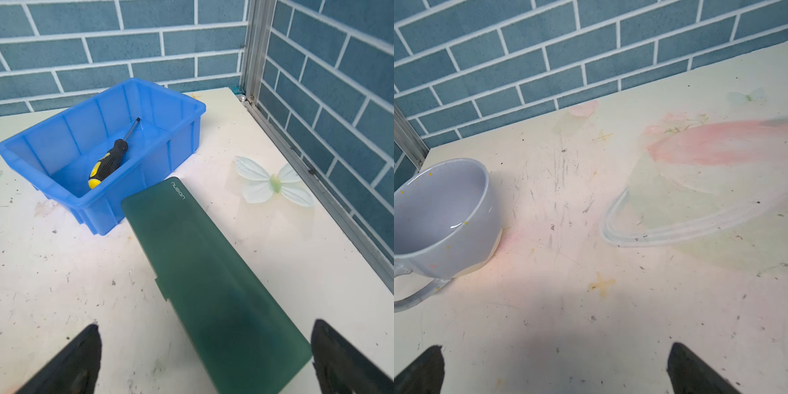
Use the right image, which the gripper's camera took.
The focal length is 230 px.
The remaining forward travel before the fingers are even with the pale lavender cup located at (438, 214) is 6.9 in.
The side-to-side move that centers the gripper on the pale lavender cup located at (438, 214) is 5.6 in left.
